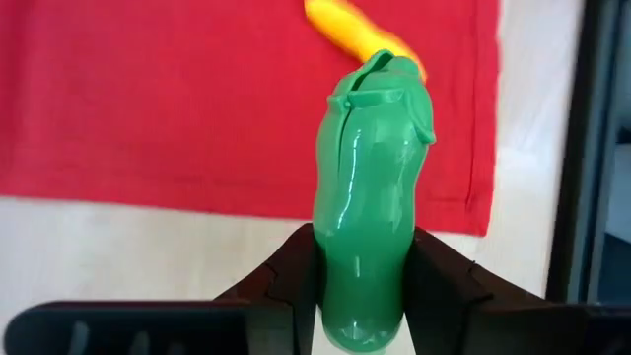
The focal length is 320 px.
| closer: the glossy green toy vegetable seen at <370, 177> or the spot at pixel <225, 253> | the glossy green toy vegetable seen at <370, 177> |
| the spot at pixel <539, 191> distance from lens | 0.17 m |
| farther from camera (the spot at pixel <323, 265> vs the spot at pixel <584, 291>) | the spot at pixel <584, 291> |
| dist the spot at pixel <18, 102> to the spot at pixel <539, 191> | 0.25 m |
| sensor-to-spot at pixel <576, 205> distance | 0.18 m |
| depth reading for the spot at pixel <486, 109> | 0.17 m |
